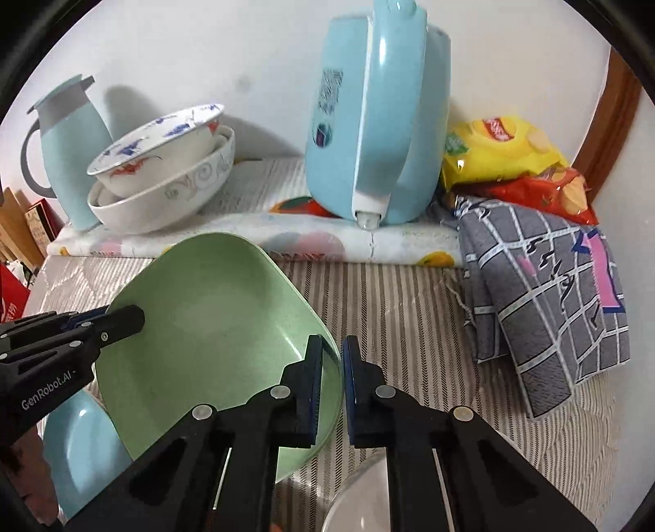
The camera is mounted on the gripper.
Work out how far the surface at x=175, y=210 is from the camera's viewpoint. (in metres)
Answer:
Along the camera's viewing axis, the surface at x=175, y=210 is 0.202 m out.
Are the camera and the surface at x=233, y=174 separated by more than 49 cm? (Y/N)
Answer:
N
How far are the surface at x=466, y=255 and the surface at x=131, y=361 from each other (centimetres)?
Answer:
The segment joining the surface at x=466, y=255 and the surface at x=131, y=361 has a length of 26.7 cm.
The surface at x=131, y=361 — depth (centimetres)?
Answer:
From the viewpoint of this photo, the surface at x=131, y=361 is 12.4 cm away.
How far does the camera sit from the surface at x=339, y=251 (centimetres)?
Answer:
In this image, the depth of the surface at x=339, y=251 is roughly 21.0 cm.
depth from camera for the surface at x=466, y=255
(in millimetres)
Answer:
The z-distance from the camera to the surface at x=466, y=255 is 189 mm.
